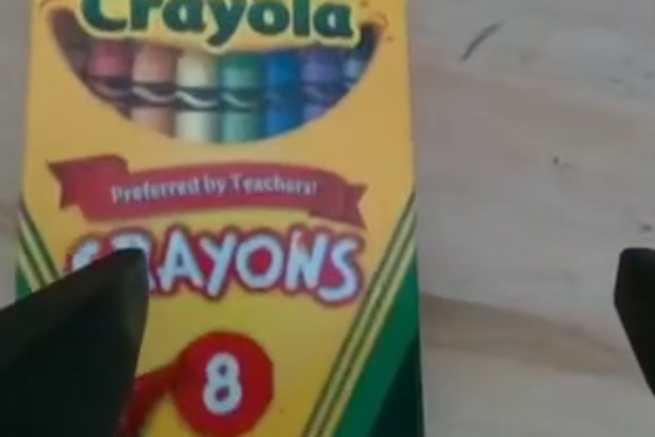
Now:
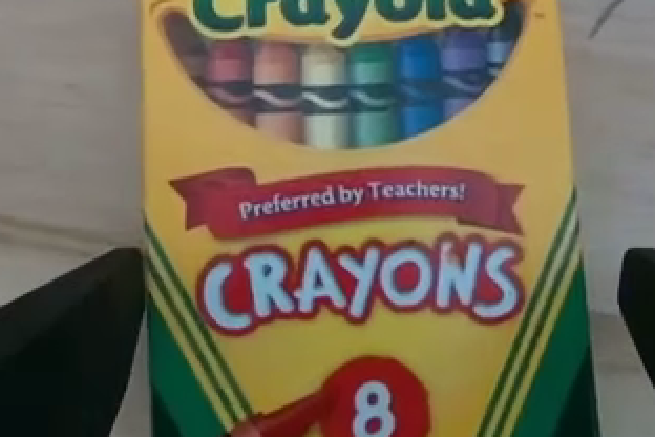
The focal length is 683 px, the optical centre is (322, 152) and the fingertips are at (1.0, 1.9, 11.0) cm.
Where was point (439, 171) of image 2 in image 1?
[295, 168]
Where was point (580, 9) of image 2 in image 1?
[451, 37]
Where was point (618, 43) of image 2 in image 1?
[482, 67]
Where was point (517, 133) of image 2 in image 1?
[365, 140]
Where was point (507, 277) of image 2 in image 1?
[349, 265]
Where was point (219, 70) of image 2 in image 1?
[100, 66]
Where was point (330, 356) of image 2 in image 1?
[186, 329]
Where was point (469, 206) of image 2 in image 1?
[319, 201]
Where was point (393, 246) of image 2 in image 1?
[249, 233]
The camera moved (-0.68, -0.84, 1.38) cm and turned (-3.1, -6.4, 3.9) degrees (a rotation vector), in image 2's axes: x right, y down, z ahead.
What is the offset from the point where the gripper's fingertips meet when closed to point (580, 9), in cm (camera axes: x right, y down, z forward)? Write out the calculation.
In image 1: (451, 37)
Lens distortion: small
Without the rotation = (451, 37) rotated by (3.1, 6.4, -3.9) degrees = (524, -17)
Parallax in x = 524 − 580 = -56 px
Pixels from centre = 524 − 322 = 202 px
Depth = (focal length × move right − pixels from centre × move ahead) / parallax = (683 × (-0.68) − 202 × 1.38) / (-56) = (-464.44 − 278.76) / (-56) = -743.2 / (-56) = 13.3 cm
Right of the camera = (x − centre x) × depth / focal length = (580 − 322) × 13.3 / 683 = 5.0 cm
Down from the camera = (y − centre y) × depth / focal length = (9 − 152) × 13.3 / 683 = -2.8 cm
From the fingertips = (right, down, depth) − fingertips = (5.0, -2.8, 13.3) − (1.0, 1.9, 11.0) = (4.0, -4.7, 2.3) cm
Between the fingers? no
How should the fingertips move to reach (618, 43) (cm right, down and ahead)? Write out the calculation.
In image 1: (482, 67)
Lens distortion: small
Without the rotation = (482, 67) rotated by (3.1, 6.4, -3.9) degrees = (559, 12)
Parallax in x = 559 − 618 = -59 px
Pixels from centre = 559 − 322 = 237 px
Depth = (focal length × move right − pixels from centre × move ahead) / parallax = (683 × (-0.68) − 237 × 1.38) / (-59) = (-464.44 − 327.06) / (-59) = -791.5 / (-59) = 13.4 cm
Right of the camera = (x − centre x) × depth / focal length = (618 − 322) × 13.4 / 683 = 5.8 cm
Down from the camera = (y − centre y) × depth / focal length = (43 − 152) × 13.4 / 683 = -2.1 cm
From the fingertips = (right, down, depth) − fingertips = (5.8, -2.1, 13.4) − (1.0, 1.9, 11.0) = (4.8, -4.0, 2.4) cm
Between the fingers? no
